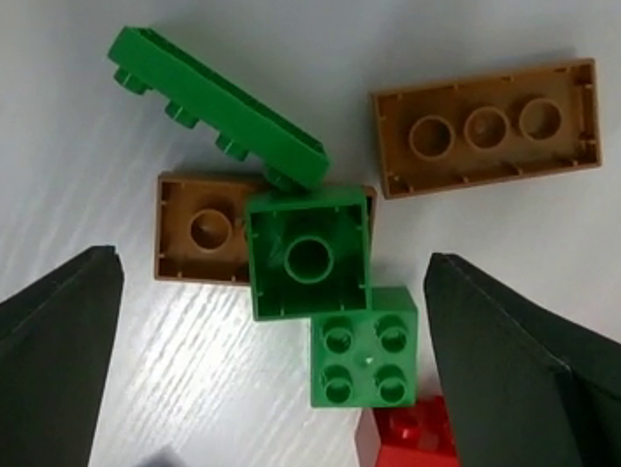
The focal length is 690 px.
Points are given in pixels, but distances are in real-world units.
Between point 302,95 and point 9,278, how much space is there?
0.109 metres

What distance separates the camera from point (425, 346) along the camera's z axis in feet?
0.751

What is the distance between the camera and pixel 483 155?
20.5 centimetres

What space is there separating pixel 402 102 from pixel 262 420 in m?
0.113

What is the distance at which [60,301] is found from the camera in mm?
118

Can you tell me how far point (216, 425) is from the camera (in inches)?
9.18

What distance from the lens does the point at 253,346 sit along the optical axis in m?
0.226

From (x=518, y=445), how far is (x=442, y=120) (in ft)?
0.371

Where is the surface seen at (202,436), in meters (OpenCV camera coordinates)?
(-0.036, 0.067, 0.234)

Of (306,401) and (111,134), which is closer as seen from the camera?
(111,134)

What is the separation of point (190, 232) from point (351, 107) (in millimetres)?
61

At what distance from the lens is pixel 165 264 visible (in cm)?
20.8

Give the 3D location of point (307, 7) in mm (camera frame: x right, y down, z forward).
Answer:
(-1, -66, 198)

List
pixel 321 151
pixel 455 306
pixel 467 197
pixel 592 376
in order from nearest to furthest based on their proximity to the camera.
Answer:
pixel 592 376
pixel 455 306
pixel 321 151
pixel 467 197

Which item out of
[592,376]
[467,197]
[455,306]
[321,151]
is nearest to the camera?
[592,376]

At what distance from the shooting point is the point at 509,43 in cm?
20.4

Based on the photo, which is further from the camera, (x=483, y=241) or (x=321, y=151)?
(x=483, y=241)

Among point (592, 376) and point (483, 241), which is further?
point (483, 241)

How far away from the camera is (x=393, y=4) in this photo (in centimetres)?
19.9

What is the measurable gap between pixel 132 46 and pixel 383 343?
110 millimetres

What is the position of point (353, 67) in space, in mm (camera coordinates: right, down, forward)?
(13, -49, 203)

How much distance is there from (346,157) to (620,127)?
8.4cm

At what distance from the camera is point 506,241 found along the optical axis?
0.724 ft
